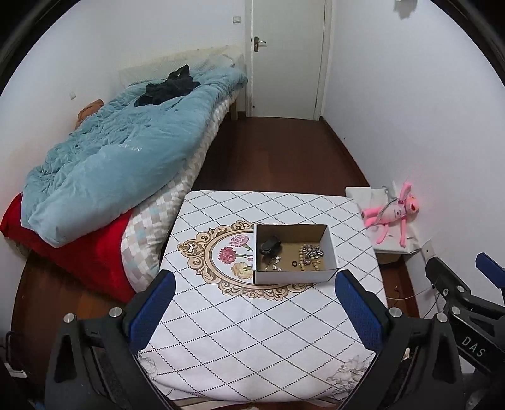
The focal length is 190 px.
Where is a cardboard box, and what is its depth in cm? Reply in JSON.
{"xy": [293, 237], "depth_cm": 47.1}
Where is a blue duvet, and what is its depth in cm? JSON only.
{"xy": [125, 151], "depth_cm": 47.4}
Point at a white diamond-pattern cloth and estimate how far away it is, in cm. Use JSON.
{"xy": [218, 343], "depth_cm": 32.1}
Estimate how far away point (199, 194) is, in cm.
60.5
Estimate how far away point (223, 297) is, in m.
0.392
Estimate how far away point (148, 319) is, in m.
0.071
